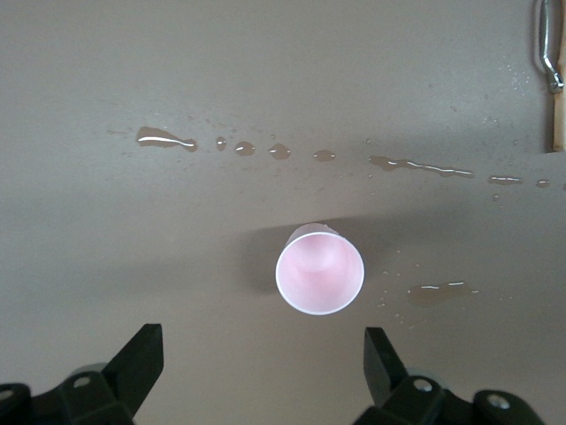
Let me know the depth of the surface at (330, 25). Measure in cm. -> 33.6 cm.
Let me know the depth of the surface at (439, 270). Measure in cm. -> 38.8 cm.
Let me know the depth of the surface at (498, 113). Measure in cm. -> 35.2 cm.
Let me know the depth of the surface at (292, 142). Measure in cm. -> 36.0 cm.
